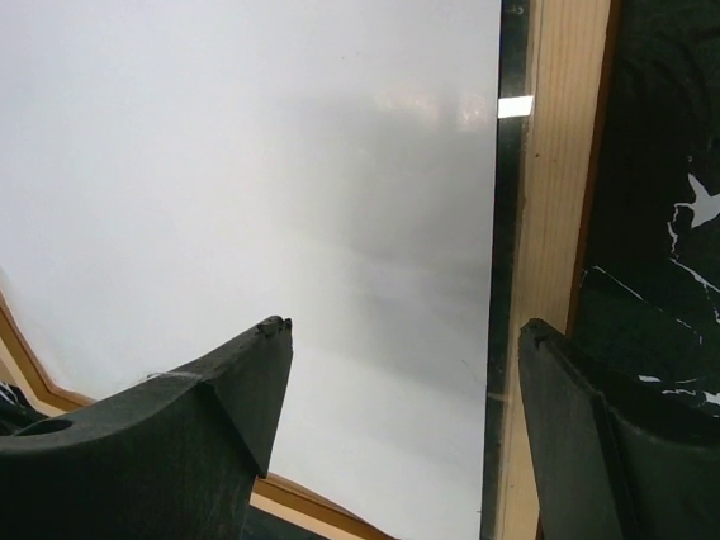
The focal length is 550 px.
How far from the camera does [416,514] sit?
248 millimetres

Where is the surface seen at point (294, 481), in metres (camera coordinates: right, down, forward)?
(-0.033, 0.110, 0.292)

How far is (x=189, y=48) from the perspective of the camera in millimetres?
176

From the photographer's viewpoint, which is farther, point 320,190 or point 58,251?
point 58,251

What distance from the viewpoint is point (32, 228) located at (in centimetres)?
28.5

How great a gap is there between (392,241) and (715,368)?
104 mm

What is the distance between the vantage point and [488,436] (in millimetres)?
195

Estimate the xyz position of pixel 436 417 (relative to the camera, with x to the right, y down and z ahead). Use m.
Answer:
(0.029, 0.056, 0.205)

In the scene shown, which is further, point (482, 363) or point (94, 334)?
point (94, 334)

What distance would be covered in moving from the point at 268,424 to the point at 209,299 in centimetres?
12.2

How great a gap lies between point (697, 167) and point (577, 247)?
0.115 ft

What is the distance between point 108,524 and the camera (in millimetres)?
68

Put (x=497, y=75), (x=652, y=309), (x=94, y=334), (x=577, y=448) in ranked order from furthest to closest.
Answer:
(x=94, y=334) > (x=652, y=309) > (x=497, y=75) > (x=577, y=448)

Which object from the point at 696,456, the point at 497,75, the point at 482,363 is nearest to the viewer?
the point at 696,456

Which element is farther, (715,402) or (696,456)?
(715,402)

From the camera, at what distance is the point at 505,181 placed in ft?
0.458

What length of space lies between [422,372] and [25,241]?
219mm

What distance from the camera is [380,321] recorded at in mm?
195

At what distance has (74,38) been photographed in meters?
0.200

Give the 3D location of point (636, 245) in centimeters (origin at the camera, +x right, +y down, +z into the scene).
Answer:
(7.6, -0.7, 14.3)

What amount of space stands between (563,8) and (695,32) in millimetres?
33

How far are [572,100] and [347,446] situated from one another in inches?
7.29

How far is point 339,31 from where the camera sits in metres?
0.146
